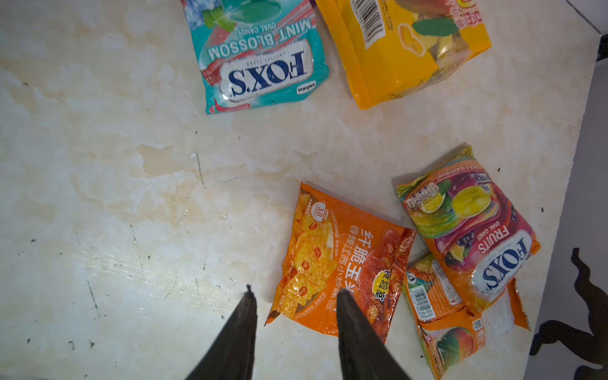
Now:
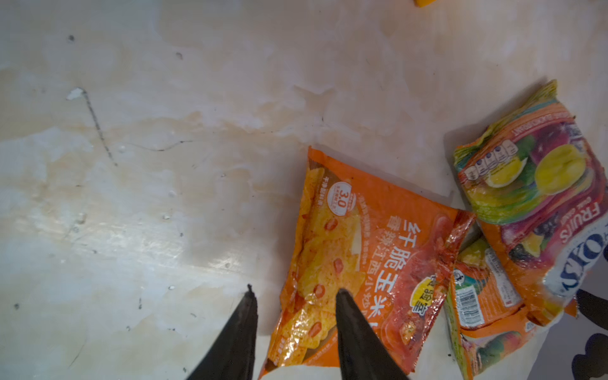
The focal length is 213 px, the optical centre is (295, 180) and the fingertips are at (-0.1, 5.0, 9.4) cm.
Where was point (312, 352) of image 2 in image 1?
[301, 308]
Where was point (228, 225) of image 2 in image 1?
[255, 225]
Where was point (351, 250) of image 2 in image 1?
[327, 244]
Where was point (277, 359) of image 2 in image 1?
[279, 309]
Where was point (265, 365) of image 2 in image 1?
[270, 314]
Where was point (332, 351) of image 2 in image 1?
[315, 313]
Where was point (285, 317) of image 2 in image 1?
[285, 282]
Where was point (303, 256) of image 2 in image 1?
[297, 244]
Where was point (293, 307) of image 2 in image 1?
[290, 275]
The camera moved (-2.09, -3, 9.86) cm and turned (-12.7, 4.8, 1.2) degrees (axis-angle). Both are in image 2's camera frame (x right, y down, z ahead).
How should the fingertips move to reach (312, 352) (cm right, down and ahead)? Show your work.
Same point in image 1: (301, 308)
Lens distortion: small
With the camera's turn undone = (301, 308) rotated by (12.7, -4.8, -1.2) degrees = (285, 251)
Disparity in y = 251 - 352 = -101 px
Pixels from centre = 251 - 180 = 71 px
Depth = (focal length * move down - pixels from centre * move ahead) / disparity = (213 * (-3) - 71 * 9.86) / (-101) = (-639 - 700.06) / (-101) = -1339.06 / (-101) = 13.3 cm
Right of the camera ≈ 1.1 cm
Down from the camera ≈ 10.1 cm
From the fingertips = (right, down, depth) - fingertips = (1.1, 10.1, 13.3) - (-0.1, 5.0, 9.4) = (1.2, 5.1, 3.9) cm
Would closing now pinch that exact spot? no
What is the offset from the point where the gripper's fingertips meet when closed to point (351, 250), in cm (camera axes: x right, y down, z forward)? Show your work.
Same point in image 1: (327, 244)
Lens distortion: small
With the camera's turn undone = (327, 244) rotated by (12.7, -4.8, -1.2) degrees = (309, 194)
Disparity in y = 194 - 250 = -56 px
Pixels from centre = 194 - 180 = 14 px
Depth = (focal length * move down - pixels from centre * move ahead) / disparity = (213 * (-3) - 14 * 9.86) / (-56) = (-639 - 138.04) / (-56) = -777.04 / (-56) = 13.9 cm
Right of the camera ≈ 3.7 cm
Down from the camera ≈ 4.3 cm
From the fingertips = (right, down, depth) - fingertips = (3.7, 4.3, 13.9) - (-0.1, 5.0, 9.4) = (3.8, -0.7, 4.5) cm
Would closing now pinch that exact spot? no
